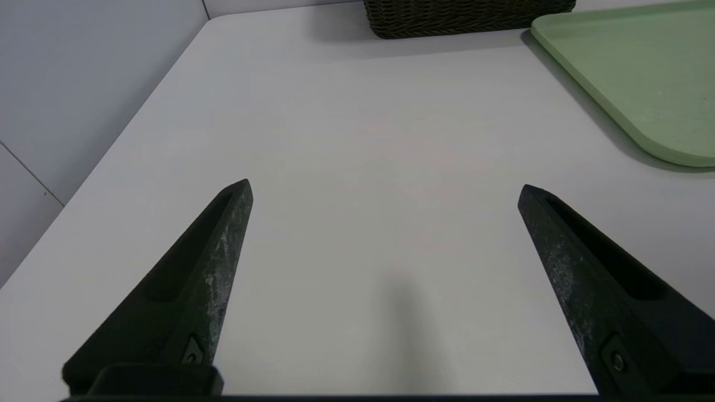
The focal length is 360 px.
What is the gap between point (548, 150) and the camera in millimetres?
265

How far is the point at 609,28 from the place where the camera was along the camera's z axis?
397 millimetres

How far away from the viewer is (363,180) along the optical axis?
0.260 metres

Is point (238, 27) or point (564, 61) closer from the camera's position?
point (564, 61)

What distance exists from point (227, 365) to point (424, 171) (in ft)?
0.569

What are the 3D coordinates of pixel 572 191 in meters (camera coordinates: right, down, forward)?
(0.141, -0.008, 0.234)

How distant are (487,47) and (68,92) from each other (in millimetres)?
406

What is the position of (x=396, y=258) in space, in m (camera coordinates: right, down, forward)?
(0.023, 0.032, 0.209)

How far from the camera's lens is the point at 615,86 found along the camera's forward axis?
0.312m

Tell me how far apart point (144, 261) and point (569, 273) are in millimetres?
231

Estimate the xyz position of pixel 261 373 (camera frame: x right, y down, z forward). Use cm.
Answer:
(-4.5, 8.1, 17.0)

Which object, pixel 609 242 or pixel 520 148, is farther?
pixel 520 148

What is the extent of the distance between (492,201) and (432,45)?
9.99 inches

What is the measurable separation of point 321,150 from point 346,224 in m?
0.083

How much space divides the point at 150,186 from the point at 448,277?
0.230 metres

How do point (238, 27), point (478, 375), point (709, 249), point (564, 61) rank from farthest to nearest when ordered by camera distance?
point (238, 27) > point (564, 61) > point (709, 249) > point (478, 375)

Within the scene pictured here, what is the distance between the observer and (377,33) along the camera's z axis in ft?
1.418

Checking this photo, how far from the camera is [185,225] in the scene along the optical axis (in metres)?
0.243

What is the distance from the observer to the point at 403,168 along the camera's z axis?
0.264 m

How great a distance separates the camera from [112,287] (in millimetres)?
212

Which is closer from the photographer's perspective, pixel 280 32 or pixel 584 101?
pixel 584 101

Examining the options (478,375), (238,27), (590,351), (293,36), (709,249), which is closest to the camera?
(590,351)

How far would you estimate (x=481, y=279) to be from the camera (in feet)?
0.637
